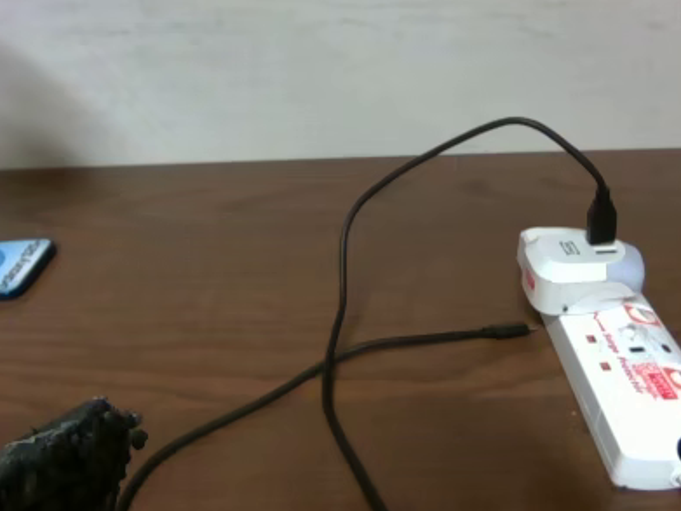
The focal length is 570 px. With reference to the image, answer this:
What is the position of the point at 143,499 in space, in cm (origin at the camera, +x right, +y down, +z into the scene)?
(-9.3, 11.6, 28.0)

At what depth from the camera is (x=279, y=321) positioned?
0.385 meters

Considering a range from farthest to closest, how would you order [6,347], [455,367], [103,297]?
1. [103,297]
2. [6,347]
3. [455,367]

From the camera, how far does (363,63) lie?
0.556 meters

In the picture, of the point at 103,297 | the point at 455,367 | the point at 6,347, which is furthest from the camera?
the point at 103,297

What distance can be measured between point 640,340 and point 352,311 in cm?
18.0

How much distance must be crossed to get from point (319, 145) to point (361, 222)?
0.494 feet

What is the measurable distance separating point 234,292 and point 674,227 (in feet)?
1.164

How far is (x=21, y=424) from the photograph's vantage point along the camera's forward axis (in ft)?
1.077

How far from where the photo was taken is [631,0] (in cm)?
50.8

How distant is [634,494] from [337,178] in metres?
0.393

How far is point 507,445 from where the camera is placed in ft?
0.923

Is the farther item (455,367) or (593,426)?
(455,367)

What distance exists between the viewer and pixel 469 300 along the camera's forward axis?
0.384 m

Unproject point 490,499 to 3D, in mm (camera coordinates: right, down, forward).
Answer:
(70, 113, 257)

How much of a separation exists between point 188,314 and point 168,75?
11.34 inches

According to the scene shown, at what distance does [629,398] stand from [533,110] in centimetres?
37.7

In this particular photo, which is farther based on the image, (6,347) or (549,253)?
(6,347)

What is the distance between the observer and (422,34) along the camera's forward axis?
53.7 centimetres

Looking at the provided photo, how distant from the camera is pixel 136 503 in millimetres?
279

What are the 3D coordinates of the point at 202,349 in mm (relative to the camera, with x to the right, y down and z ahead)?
(-86, 59, 368)

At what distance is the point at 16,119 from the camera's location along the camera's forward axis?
1.994 ft

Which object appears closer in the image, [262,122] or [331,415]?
[331,415]
